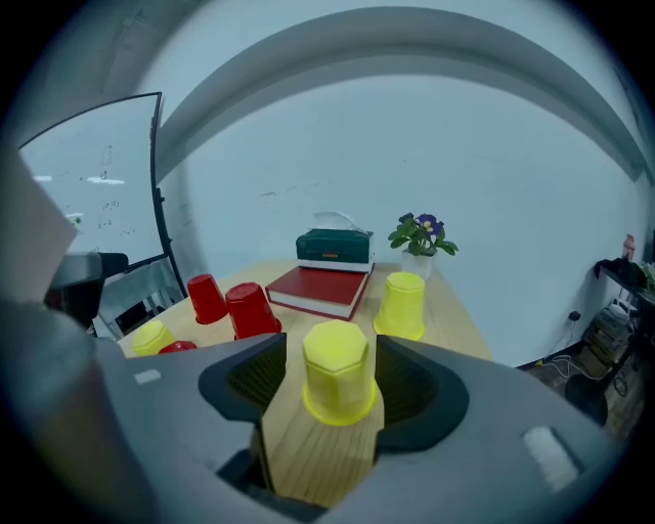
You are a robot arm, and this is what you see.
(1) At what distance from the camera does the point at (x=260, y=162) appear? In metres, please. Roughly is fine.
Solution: about 0.47 m
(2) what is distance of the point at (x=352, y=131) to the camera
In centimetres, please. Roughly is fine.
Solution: about 37 cm
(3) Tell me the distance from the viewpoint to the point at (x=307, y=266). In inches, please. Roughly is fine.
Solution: about 13 in
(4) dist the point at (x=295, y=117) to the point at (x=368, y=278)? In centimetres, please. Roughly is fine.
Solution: about 55 cm
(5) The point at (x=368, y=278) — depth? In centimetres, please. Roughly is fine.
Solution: about 35 cm
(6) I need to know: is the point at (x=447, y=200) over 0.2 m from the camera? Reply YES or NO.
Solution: YES
